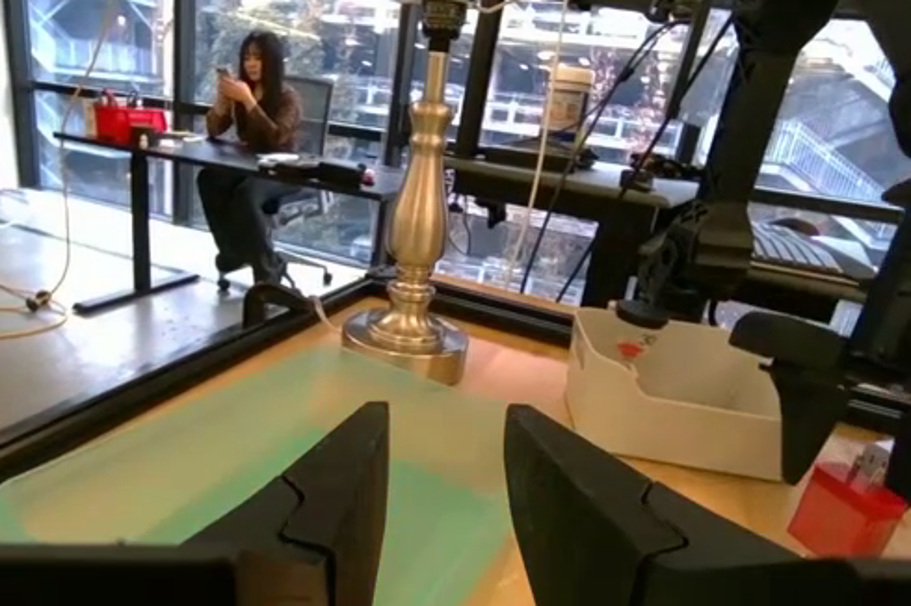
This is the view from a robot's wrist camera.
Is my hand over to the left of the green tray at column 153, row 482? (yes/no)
no
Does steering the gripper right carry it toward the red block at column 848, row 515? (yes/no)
yes
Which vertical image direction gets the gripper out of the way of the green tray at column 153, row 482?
up
